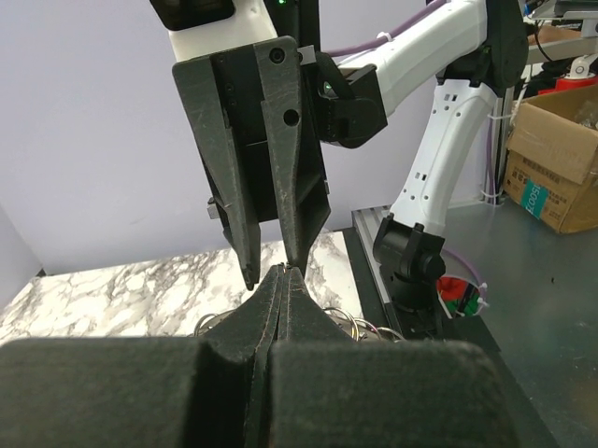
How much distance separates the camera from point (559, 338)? The camera is separated from point (559, 338) by 47.8 centimeters.
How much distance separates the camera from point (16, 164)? The camera is separated from point (16, 164) by 73.3 centimeters.
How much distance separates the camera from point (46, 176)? The camera is separated from point (46, 176) by 75.1 centimeters.
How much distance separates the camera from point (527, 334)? The camera is separated from point (527, 334) by 49.1 centimeters.
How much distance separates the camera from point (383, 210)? The camera is separated from point (383, 210) by 82.1 centimeters.
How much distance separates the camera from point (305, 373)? The camera is separated from point (305, 373) by 3.2 centimeters.
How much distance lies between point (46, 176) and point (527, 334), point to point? A straight line from point (46, 176) to point (527, 334) would be 91.0 centimeters long.
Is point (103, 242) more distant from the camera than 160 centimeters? Nope
